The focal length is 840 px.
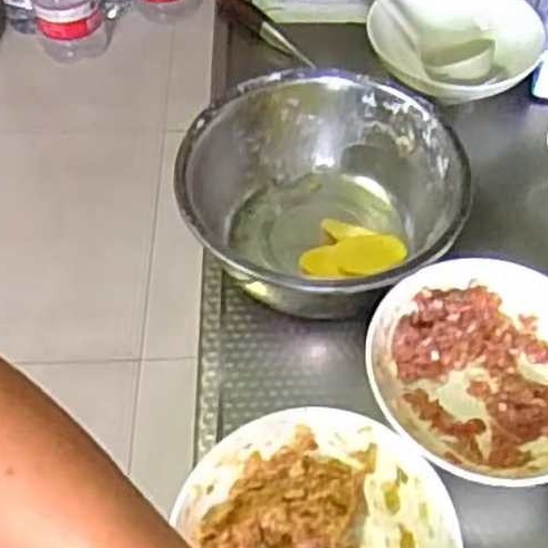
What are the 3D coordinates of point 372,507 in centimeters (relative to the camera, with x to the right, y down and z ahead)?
(6.8, 15.8, 58.8)

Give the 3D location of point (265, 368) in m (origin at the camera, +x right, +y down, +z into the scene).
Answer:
(-0.006, 0.074, 0.674)

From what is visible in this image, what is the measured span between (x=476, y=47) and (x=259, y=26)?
234 millimetres

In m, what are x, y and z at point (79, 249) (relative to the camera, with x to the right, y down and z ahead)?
(-0.410, -0.056, 1.812)

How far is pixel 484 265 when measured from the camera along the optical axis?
2.149ft

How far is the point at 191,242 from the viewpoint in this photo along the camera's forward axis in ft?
5.461

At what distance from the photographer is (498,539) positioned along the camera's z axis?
60.1 cm

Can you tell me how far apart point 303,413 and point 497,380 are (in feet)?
0.524

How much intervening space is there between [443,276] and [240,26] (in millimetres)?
401

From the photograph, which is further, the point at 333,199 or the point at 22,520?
the point at 333,199

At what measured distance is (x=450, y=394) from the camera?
640mm

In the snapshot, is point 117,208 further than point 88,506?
Yes

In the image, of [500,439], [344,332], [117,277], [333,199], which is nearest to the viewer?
[500,439]

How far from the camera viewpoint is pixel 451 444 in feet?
1.989

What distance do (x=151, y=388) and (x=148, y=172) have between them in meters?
0.474

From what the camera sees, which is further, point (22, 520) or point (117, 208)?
point (117, 208)

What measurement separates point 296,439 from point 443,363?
134mm

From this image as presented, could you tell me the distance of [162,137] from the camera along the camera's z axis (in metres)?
1.785

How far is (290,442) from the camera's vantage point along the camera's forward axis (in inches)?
23.27

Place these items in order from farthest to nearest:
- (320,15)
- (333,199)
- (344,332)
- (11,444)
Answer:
(320,15), (333,199), (344,332), (11,444)

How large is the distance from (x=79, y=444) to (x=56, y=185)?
1.596m

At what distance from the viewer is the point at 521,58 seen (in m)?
0.838

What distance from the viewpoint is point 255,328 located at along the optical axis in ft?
2.267
